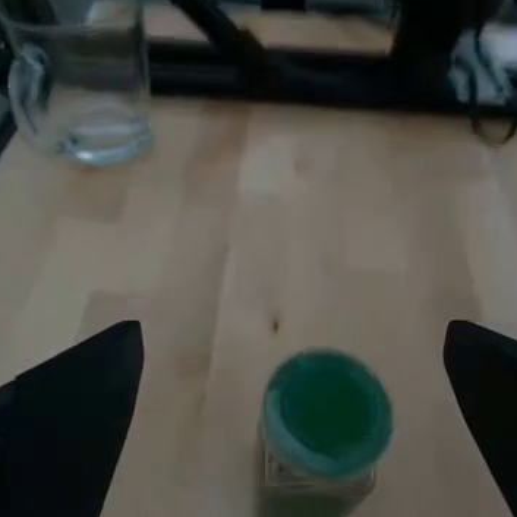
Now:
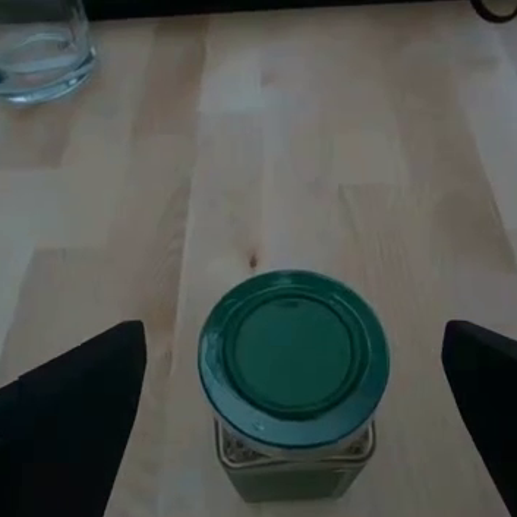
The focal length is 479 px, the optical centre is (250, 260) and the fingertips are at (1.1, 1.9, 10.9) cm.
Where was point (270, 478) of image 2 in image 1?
[297, 498]
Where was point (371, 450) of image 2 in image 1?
[371, 487]
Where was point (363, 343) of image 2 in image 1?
[375, 401]
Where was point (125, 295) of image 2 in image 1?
[169, 342]
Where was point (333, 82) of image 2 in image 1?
[351, 177]
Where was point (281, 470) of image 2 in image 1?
[307, 493]
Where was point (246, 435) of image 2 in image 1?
[288, 459]
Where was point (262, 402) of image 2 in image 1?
[300, 434]
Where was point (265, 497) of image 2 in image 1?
out of view
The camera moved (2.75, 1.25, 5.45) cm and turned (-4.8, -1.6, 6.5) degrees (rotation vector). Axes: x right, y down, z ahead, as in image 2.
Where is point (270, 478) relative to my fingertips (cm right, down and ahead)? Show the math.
Same point in image 1: (297, 498)
Lens distortion: small
Corrected for the turn = (297, 498) rotated by (4.8, 1.6, -6.5) degrees = (332, 443)
Disparity in x = 332 - 270 = 62 px
Pixels from centre = 332 - 250 = 82 px
Depth = (focal length * move right - pixels from centre * move ahead) / disparity = (479 * 2.75 - 82 * 5.45) / 62 = (1317.25 - 446.9) / 62 = 870.35 / 62 = 14.0 cm
Right of the camera = (x - centre x) * depth / focal length = (270 - 250) * 14.0 / 479 = 0.6 cm
Down from the camera = (y - centre y) * depth / focal length = (478 - 260) * 14.0 / 479 = 6.4 cm
From the fingertips = (right, down, depth) - fingertips = (0.6, 6.4, 14.0) - (1.1, 1.9, 10.9) = (-0.5, 4.5, 3.1) cm
Would the fingertips close on that exact spot? no
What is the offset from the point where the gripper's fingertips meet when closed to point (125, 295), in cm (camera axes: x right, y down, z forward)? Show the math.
Same point in image 1: (169, 342)
Lens distortion: small
Corrected for the turn = (169, 342) rotated by (4.8, 1.6, -6.5) degrees = (191, 309)
Disparity in x = 191 - 125 = 66 px
Pixels from centre = 191 - 250 = -59 px
Depth = (focal length * move right - pixels from centre * move ahead) / disparity = (479 * 2.75 - (-59) * 5.45) / 66 = (1317.25 - (-321.55)) / 66 = 1638.8 / 66 = 24.8 cm
Right of the camera = (x - centre x) * depth / focal length = (125 - 250) * 24.8 / 479 = -6.5 cm
Down from the camera = (y - centre y) * depth / focal length = (295 - 260) * 24.8 / 479 = 1.8 cm
From the fingertips = (right, down, depth) - fingertips = (-6.5, 1.8, 24.8) - (1.1, 1.9, 10.9) = (-7.6, -0.1, 13.9) cm
Would the fingertips close on that exact spot? no
